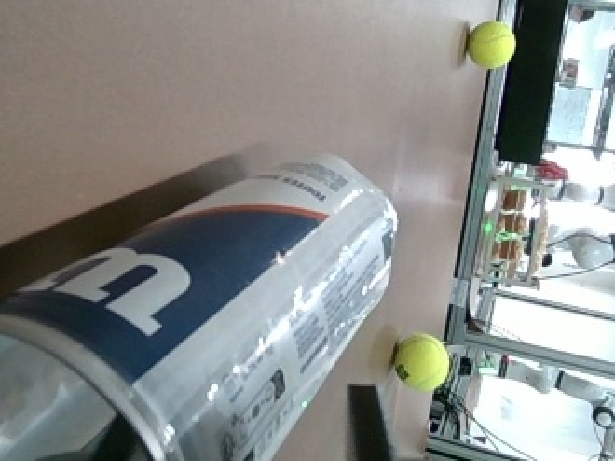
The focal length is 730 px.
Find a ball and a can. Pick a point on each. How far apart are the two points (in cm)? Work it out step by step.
Ball: at (422, 359), depth: about 86.4 cm
Can: at (198, 331), depth: about 15.8 cm
Offset across the image: about 24.9 cm
Depth offset = 86.4 - 15.8 = 70.6 cm
Distance = sqrt(offset across the image^2 + depth offset^2) = sqrt(24.9^2 + 70.6^2) = 74.9 cm
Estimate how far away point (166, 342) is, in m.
0.149
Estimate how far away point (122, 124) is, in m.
0.222
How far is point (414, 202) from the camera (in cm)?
81.6
